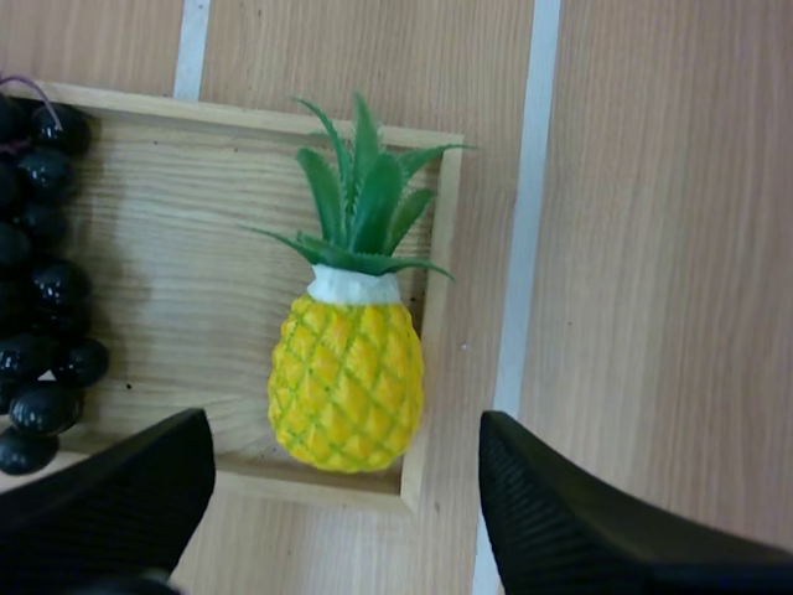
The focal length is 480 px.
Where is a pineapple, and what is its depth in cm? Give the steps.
Pixel: (347, 377)
Endpoints: (340, 471), (361, 96)
Size in the image = √((361 − 340)² + (471 − 96)²) = 376 px
True size ≈ 12.4 cm
Distance from the camera = focal length × true size ÷ size in the image = 480 × 12.4 ÷ 376 = 15.8 cm
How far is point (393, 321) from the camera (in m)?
0.17
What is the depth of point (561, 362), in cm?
21.9
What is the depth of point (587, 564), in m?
0.06
